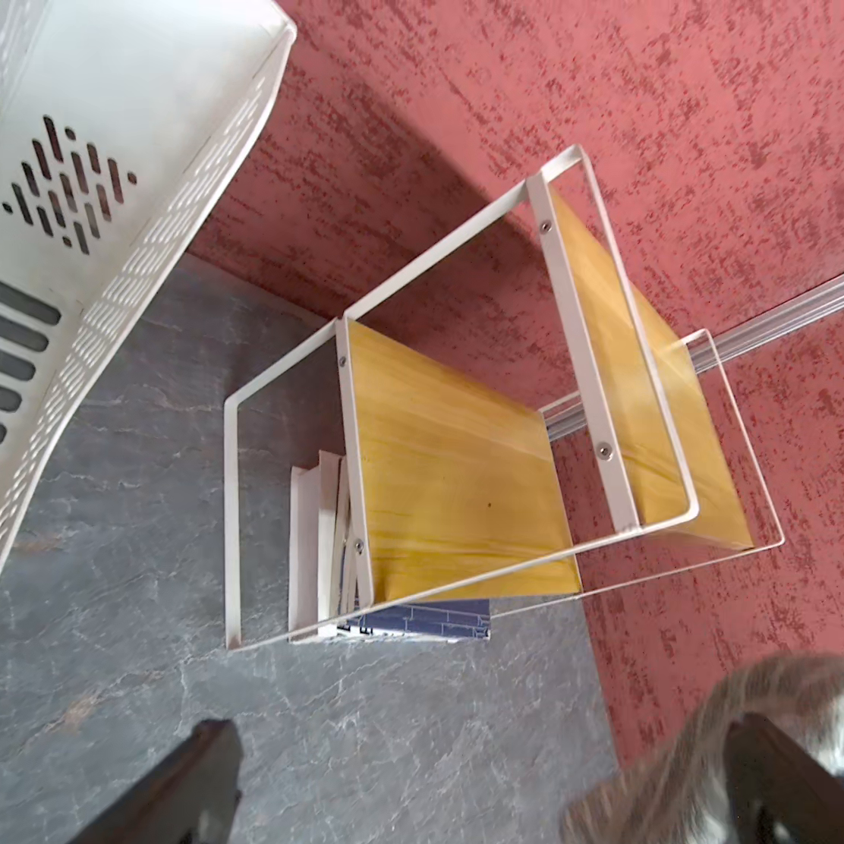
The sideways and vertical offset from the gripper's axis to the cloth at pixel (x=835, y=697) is 13.2cm right and 7.6cm down.
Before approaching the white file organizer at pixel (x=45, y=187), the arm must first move 26.9cm left and 8.2cm up.
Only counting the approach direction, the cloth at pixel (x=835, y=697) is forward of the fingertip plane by 7.0cm.
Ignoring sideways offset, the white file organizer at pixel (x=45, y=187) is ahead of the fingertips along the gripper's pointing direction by 28.7cm.
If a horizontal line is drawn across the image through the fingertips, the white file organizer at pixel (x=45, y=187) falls above it.
